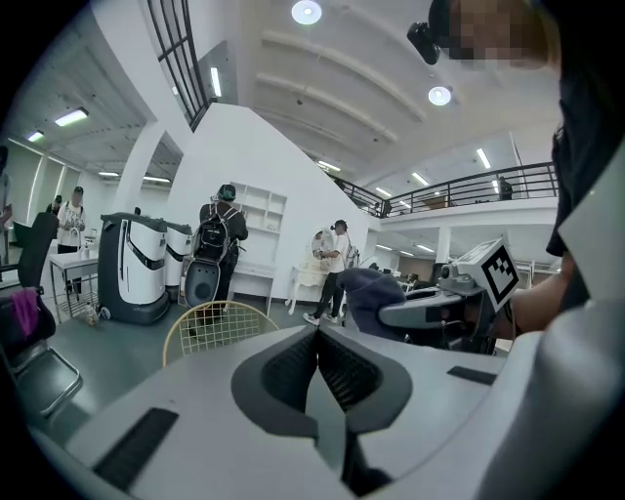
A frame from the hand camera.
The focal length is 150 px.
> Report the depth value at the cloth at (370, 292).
About 0.19 meters from the camera.
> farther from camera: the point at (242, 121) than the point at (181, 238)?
yes
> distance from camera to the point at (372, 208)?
That's 5.20 meters.
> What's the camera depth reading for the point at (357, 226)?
3.09 meters, roughly.
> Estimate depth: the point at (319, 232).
Looks like 2.75 meters.
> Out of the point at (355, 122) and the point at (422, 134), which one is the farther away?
The point at (355, 122) is more distant.
